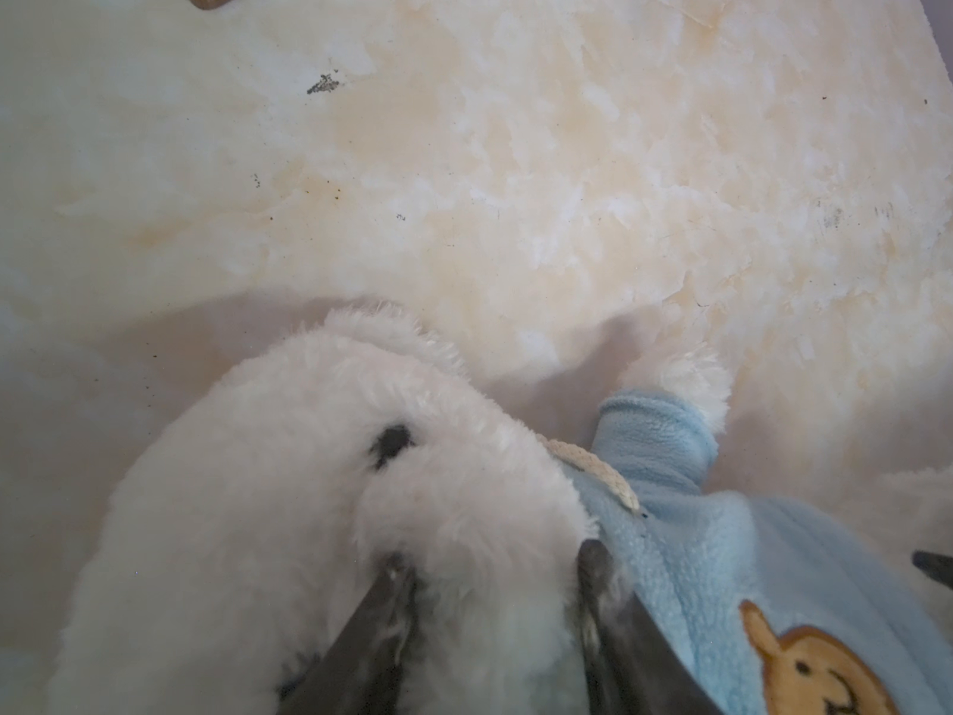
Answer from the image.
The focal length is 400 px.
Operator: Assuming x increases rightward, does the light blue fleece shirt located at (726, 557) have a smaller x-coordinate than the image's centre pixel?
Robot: no
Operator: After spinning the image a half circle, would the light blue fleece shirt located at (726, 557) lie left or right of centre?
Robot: left
